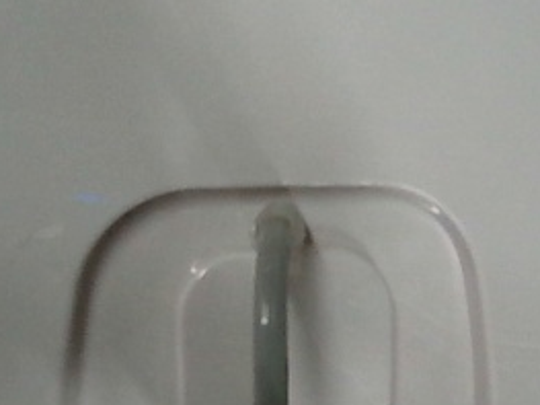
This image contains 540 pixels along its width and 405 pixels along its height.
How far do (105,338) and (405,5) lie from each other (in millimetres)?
92

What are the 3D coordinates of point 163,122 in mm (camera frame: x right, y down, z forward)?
(-21, -16, 162)

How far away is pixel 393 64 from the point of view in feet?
0.55

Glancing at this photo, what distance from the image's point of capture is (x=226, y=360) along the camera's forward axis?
0.543 feet

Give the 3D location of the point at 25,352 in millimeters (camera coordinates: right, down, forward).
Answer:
(-49, 30, 161)

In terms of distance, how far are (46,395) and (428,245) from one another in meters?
0.09

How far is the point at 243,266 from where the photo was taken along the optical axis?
16.6 cm

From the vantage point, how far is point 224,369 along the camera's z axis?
0.17 meters

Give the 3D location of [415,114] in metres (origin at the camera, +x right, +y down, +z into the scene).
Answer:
(0.031, -0.019, 0.169)

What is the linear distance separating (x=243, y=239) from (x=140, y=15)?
0.05m

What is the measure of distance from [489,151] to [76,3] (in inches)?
3.54

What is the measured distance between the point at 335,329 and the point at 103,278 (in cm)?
5.0

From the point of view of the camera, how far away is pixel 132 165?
0.532 ft

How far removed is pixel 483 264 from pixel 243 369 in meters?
0.06

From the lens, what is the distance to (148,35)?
0.16 meters

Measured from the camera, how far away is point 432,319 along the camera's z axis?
17.3cm

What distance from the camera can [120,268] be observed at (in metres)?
0.16

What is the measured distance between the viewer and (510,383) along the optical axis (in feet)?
0.57
